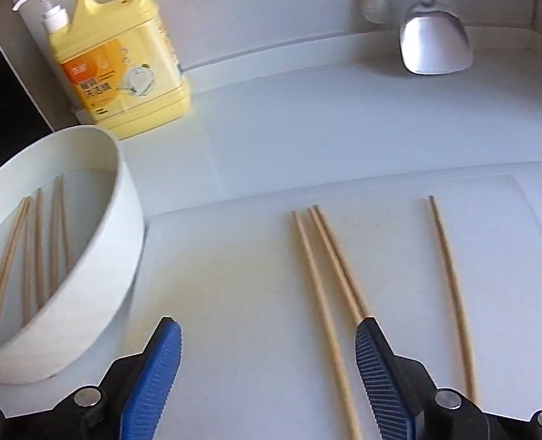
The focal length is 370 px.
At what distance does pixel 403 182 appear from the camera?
290 millimetres

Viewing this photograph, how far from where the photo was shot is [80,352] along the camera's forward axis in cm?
24.9

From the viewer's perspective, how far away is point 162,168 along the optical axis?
1.287ft

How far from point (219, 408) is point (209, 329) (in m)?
0.06

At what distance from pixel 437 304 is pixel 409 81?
0.993 feet

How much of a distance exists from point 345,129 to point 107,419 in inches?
13.67

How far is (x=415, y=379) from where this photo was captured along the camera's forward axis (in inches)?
3.08

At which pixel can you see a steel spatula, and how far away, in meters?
[434, 40], 0.371 meters

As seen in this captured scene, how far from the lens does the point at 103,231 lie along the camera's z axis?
238mm

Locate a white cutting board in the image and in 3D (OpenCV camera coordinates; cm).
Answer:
(532, 254), at (19.5, 2.2, 22.0)

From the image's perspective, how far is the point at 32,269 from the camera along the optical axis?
30.9 cm

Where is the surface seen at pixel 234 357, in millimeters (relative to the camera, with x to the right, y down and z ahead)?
(-24, 90, 225)

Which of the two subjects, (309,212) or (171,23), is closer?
(309,212)

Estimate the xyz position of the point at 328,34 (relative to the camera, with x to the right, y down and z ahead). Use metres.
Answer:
(0.079, -0.256, 0.451)

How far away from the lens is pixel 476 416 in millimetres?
62

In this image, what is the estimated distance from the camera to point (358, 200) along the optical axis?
11.34 inches

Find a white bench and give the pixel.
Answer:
[325,117]

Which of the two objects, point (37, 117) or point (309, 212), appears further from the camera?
point (37, 117)

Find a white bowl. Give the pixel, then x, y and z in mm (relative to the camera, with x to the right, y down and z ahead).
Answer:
[129, 218], at (-115, -2, 282)

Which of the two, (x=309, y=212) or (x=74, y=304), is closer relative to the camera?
(x=74, y=304)

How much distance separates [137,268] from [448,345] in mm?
248
